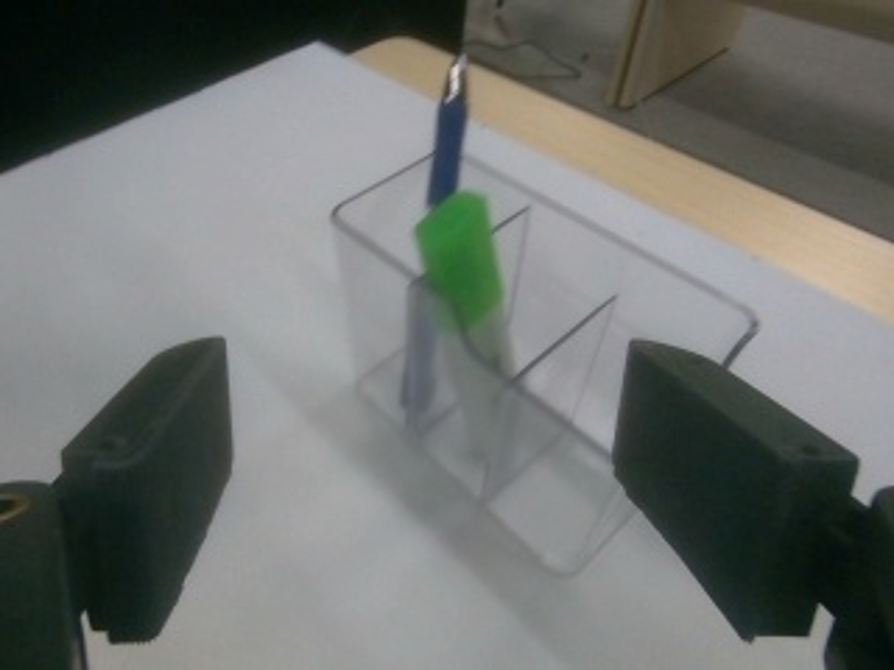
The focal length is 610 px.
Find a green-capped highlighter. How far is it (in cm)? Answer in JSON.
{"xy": [453, 233], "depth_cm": 17.5}
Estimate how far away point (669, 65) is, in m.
1.68
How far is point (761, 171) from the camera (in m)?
1.48
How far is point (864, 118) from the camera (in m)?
1.61
